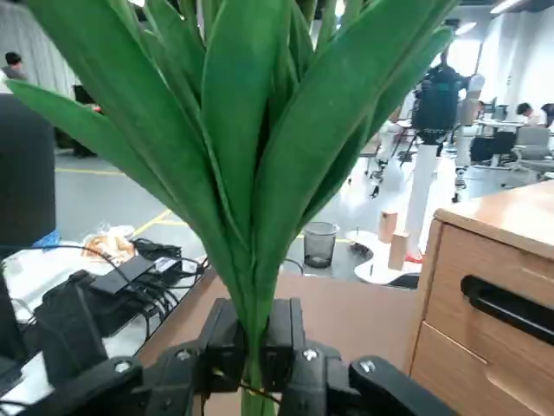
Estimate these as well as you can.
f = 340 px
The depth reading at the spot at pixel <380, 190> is four hundred sixty-three centimetres.
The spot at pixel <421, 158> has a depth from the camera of two hundred thirty-four centimetres.
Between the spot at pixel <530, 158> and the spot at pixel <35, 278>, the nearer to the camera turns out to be the spot at pixel <35, 278>.
